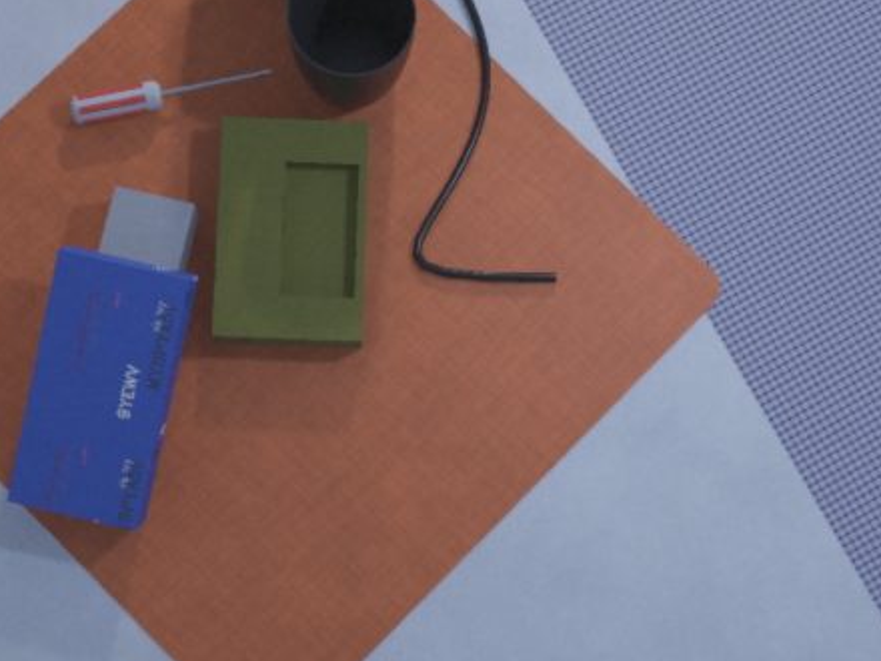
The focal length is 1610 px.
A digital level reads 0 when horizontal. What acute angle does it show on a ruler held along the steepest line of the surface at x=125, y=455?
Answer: 16 deg.
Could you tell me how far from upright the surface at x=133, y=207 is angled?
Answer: 90 deg.
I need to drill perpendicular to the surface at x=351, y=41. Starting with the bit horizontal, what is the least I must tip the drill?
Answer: 90 deg.
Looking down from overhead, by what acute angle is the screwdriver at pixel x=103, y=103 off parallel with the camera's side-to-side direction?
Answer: 13 deg.
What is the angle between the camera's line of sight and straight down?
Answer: 11 deg.
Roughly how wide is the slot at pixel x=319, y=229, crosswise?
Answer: 0.049 m.
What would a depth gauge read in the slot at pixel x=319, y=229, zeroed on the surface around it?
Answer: 0.012 m.
